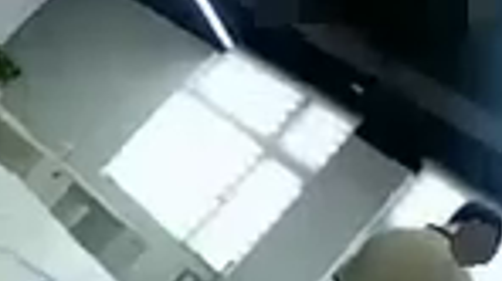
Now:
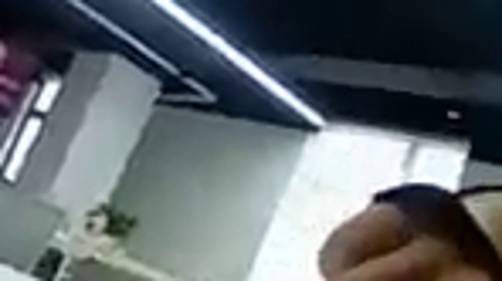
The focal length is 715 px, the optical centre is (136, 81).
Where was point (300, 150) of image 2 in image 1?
[199, 63]
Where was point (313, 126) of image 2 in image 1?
[221, 46]
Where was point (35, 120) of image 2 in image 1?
out of view
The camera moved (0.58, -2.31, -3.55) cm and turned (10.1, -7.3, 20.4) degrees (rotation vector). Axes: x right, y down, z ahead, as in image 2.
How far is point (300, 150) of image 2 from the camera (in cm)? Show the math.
Match in image 1: (199, 63)
Lens distortion: small
Corrected for the turn = (199, 63) rotated by (-10.1, 7.3, -20.4) degrees = (304, 150)
Shift in x = 304 - 300 = 4 px, too small to triangulate
Depth by eye ≈ 574.3 cm
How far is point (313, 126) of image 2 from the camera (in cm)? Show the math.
Match in image 1: (221, 46)
Lens distortion: small
Corrected for the turn = (221, 46) rotated by (-10.1, 7.3, -20.4) degrees = (318, 126)
Shift in x = 318 - 313 = 5 px, too small to triangulate
Depth by eye ≈ 579.0 cm
